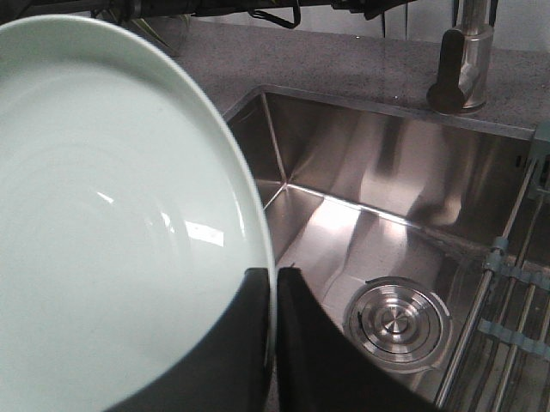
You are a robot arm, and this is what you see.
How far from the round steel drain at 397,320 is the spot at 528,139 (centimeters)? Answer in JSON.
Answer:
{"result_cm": 27}
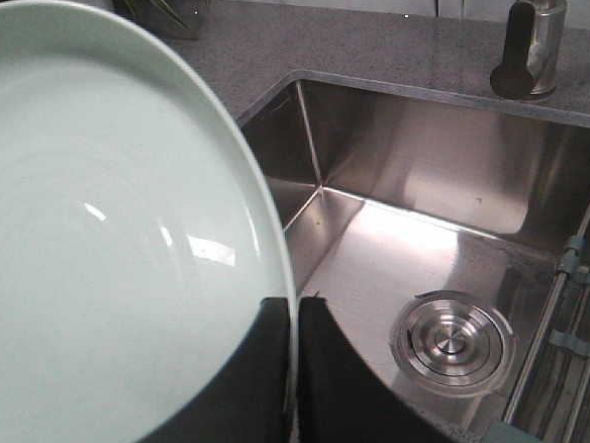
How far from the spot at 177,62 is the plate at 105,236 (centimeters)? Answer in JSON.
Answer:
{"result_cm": 6}
